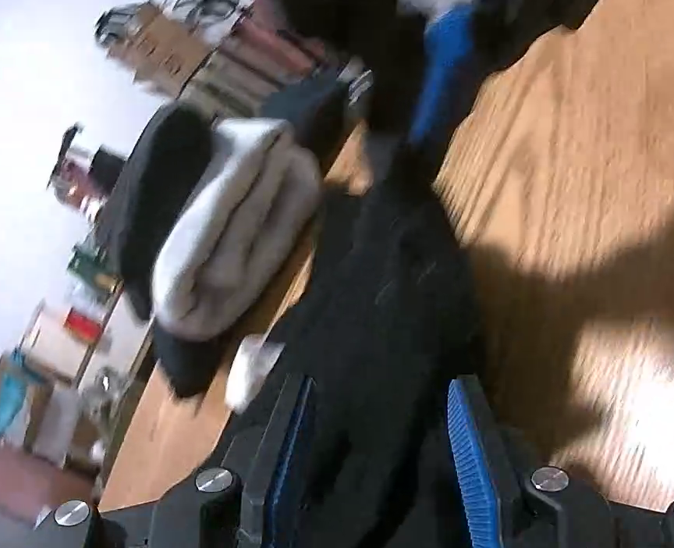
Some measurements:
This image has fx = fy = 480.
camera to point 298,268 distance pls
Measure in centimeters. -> Its depth is about 42.2cm.
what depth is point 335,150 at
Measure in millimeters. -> The camera is 492mm from point 335,150.
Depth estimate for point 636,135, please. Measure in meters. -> 0.175m or so.
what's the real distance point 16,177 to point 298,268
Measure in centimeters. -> Approximately 275.8cm.
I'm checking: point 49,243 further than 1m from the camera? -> yes
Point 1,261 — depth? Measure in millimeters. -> 2310mm, roughly.
